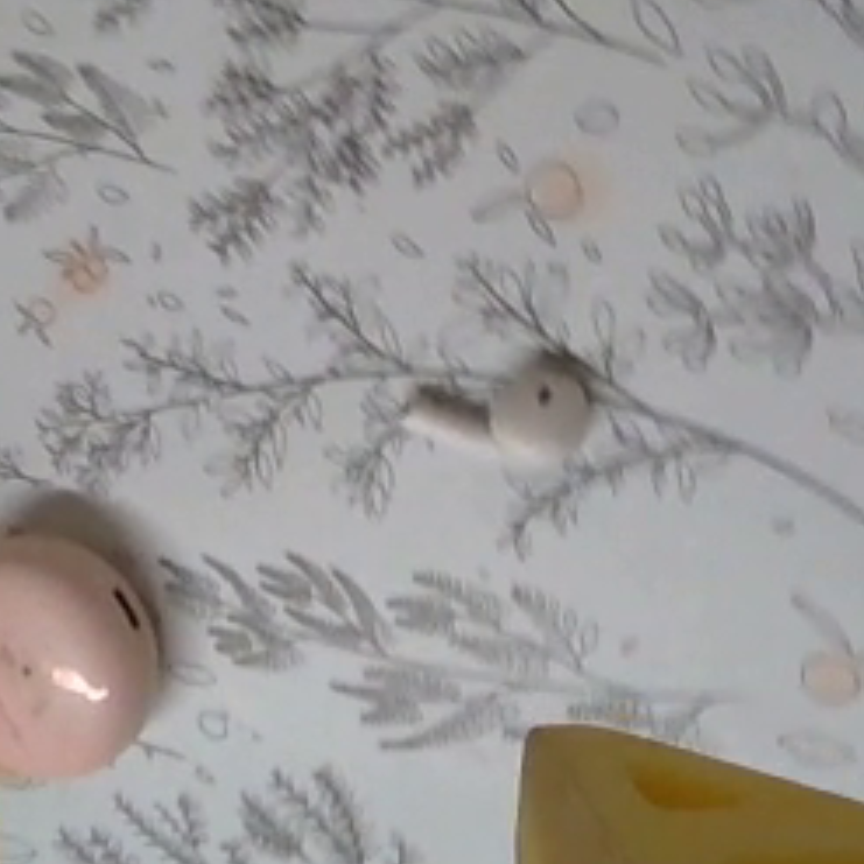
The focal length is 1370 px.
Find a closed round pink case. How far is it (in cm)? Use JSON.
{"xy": [50, 645], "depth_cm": 26.6}
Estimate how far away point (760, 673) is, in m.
0.222
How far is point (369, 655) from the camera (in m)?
0.256
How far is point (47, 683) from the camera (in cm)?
26.7
